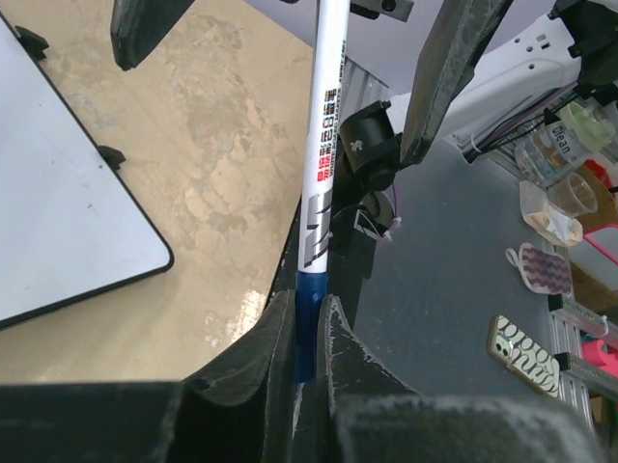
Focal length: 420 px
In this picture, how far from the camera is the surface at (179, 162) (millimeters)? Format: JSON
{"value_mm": 502}
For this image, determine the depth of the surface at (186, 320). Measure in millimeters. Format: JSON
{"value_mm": 428}
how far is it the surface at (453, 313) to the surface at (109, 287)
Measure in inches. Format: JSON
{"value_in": 18.4}
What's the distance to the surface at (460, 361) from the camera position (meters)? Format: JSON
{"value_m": 0.571}
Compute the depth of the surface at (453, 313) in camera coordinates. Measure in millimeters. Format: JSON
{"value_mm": 606}
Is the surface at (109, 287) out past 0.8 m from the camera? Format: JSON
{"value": false}
